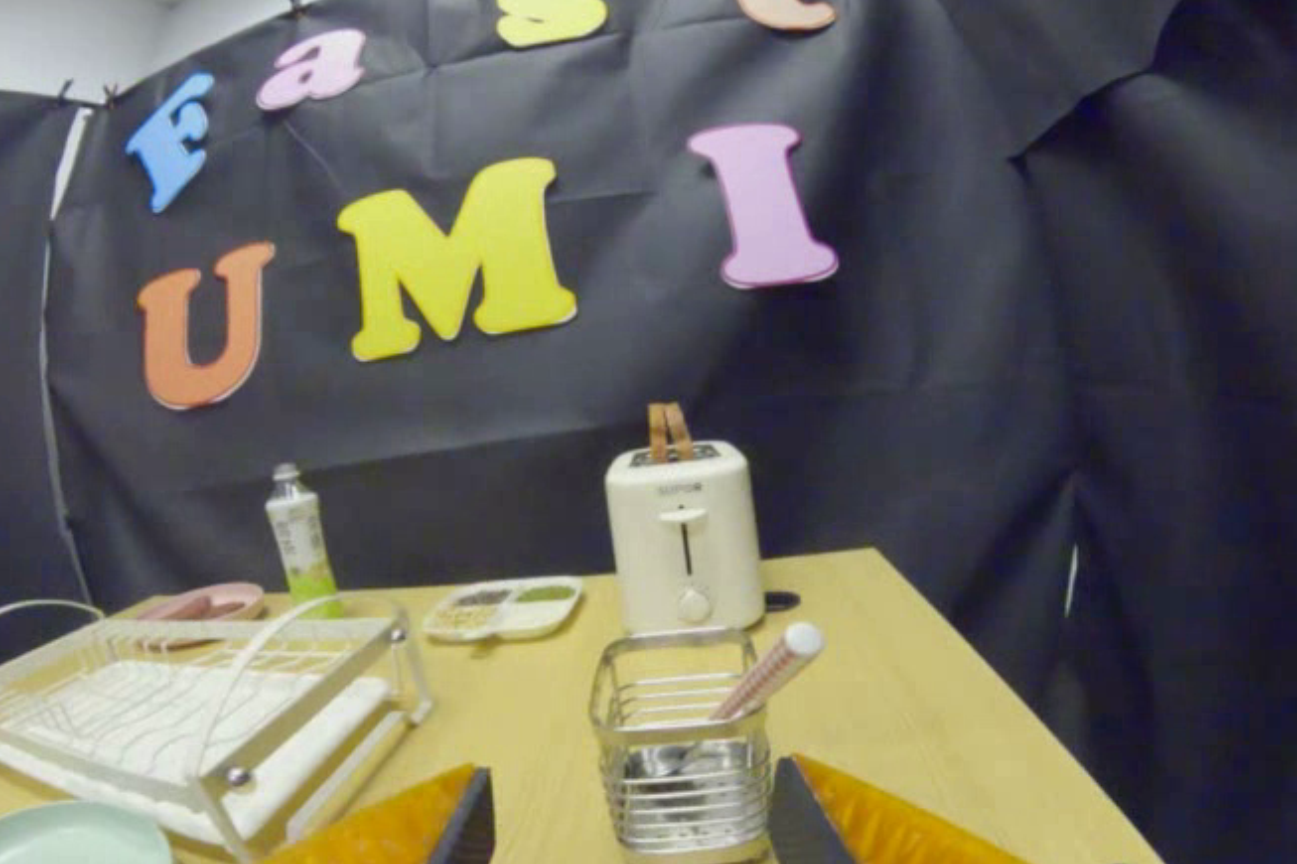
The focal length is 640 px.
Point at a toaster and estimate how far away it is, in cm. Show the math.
Pixel: (686, 535)
Endpoints: (615, 543), (755, 525)
Apparent size = sqrt((755 - 615)^2 + (543 - 525)^2) = 141 px
Actual size: about 11.4 cm
Distance from the camera = focal length * actual size / apparent size = 640 * 11.4 / 141 = 51.7 cm
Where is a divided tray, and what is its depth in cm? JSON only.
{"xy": [505, 606], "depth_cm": 67.2}
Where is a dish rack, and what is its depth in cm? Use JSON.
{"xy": [187, 716], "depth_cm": 40.0}
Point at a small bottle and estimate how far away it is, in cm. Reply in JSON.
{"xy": [298, 535], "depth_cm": 64.6}
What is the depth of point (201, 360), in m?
0.86
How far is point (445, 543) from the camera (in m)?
0.88
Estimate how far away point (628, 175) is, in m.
0.77
